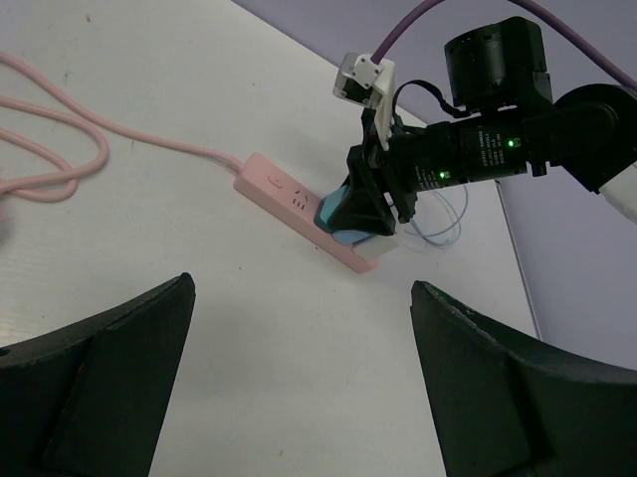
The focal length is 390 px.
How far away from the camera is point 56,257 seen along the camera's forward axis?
1.009 feet

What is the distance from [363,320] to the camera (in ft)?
1.569

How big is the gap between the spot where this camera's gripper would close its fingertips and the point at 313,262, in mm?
316

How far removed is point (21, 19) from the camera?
365mm

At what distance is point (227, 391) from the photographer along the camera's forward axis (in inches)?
13.69

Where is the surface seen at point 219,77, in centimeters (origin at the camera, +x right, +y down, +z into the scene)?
(-12.4, -20.8, 49.1)

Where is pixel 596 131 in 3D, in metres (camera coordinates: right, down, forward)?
(0.191, -0.075, 0.263)

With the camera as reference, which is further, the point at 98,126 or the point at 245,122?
the point at 245,122

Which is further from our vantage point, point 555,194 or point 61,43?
point 555,194

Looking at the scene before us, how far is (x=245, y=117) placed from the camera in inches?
19.34

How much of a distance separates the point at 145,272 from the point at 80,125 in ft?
0.496

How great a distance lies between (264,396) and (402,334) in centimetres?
21.8

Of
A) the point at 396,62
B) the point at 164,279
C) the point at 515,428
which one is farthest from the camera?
the point at 396,62

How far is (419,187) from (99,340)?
0.318m

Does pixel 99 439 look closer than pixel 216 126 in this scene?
Yes

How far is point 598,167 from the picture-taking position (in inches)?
10.76

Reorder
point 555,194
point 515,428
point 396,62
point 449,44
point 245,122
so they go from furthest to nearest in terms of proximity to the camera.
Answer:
point 555,194
point 396,62
point 245,122
point 449,44
point 515,428

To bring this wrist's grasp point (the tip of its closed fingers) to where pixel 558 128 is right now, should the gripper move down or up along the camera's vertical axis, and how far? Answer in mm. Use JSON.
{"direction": "up", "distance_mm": 98}

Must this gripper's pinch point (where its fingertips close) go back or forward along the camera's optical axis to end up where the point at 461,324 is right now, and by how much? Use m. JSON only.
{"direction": "back", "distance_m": 0.051}

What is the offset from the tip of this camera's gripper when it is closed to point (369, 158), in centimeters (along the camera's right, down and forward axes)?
(5.2, -9.1, 19.4)

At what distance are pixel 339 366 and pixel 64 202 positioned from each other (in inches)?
12.29

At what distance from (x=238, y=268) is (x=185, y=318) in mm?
264

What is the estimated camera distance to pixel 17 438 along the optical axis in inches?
2.53

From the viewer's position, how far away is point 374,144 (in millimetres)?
348

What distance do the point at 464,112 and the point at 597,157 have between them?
0.356ft

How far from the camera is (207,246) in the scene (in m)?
0.391

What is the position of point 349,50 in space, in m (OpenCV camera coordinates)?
(0.054, -0.317, 0.643)
